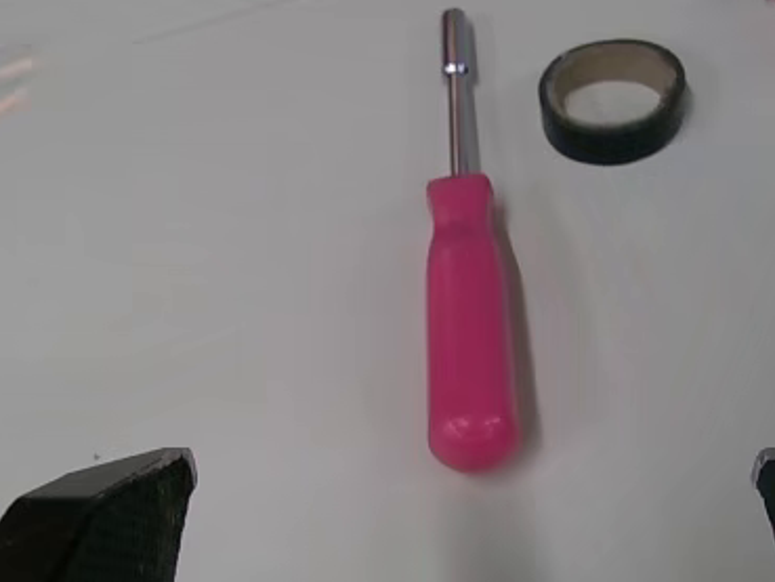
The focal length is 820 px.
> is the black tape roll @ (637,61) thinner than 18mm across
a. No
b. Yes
a. No
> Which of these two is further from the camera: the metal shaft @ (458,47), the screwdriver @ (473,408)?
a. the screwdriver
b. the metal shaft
b. the metal shaft
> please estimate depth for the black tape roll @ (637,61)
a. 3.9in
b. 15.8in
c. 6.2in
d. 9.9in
d. 9.9in
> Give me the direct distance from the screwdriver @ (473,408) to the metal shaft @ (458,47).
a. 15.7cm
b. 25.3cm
a. 15.7cm
